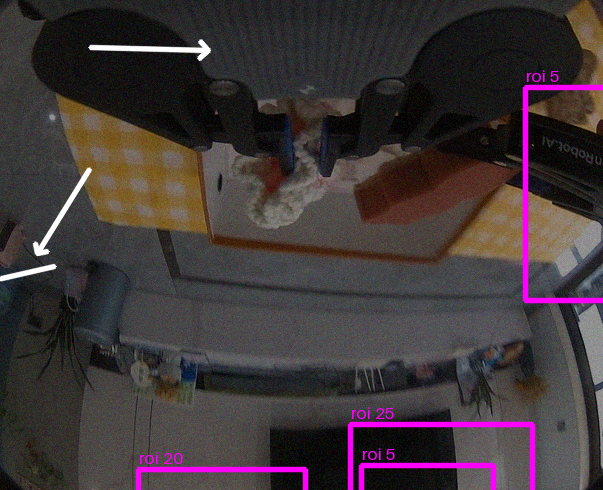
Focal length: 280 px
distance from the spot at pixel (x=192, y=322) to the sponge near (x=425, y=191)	1.5 meters.
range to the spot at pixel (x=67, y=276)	1.2 meters.
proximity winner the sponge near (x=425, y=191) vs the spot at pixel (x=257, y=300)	The sponge near (x=425, y=191).
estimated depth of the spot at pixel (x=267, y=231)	0.3 meters.
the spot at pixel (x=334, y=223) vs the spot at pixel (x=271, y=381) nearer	The spot at pixel (x=334, y=223).
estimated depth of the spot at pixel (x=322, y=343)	1.5 meters.
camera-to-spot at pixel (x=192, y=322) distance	1.4 meters.
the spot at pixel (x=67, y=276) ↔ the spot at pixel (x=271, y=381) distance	1.4 meters.
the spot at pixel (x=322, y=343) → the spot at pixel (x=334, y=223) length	1.3 meters.
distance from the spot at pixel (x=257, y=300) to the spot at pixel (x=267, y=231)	1.3 meters.
